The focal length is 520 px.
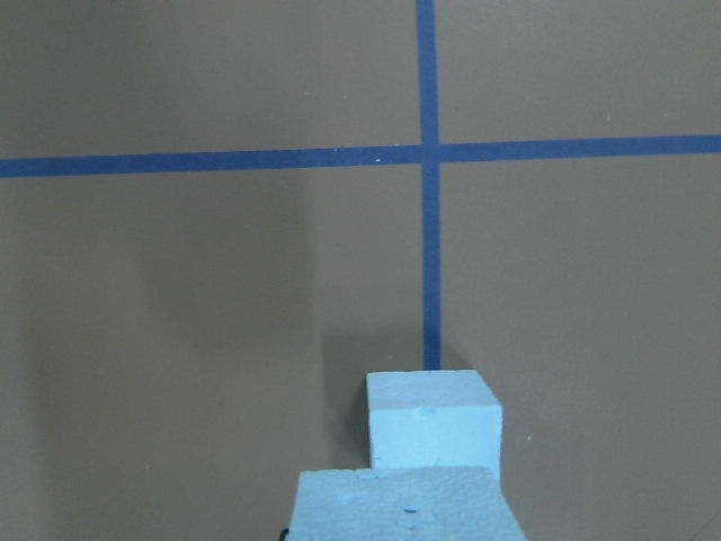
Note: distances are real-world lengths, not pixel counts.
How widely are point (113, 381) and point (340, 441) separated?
134 millimetres

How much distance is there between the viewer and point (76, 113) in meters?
0.279

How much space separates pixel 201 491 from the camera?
304 mm

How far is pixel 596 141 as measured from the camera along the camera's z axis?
28.8 cm

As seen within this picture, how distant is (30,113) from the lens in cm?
27.8

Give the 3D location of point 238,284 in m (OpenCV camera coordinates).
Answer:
(-0.068, 0.007, 0.291)

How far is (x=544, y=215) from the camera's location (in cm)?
29.2

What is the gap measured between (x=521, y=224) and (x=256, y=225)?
0.482 ft

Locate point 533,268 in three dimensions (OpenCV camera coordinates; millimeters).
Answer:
(97, -2, 295)

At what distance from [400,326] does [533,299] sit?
3.03 inches

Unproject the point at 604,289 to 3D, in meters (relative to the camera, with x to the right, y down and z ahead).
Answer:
(0.139, 0.009, 0.297)

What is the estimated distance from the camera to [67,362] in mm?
293

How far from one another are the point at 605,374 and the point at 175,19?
30.9cm

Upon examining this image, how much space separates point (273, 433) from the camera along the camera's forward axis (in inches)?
11.86

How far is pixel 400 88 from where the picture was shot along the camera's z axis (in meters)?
0.282

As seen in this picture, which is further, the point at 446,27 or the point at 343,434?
the point at 343,434

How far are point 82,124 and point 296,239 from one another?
5.09 inches

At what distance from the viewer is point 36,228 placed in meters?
0.285

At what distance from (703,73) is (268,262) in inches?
10.27
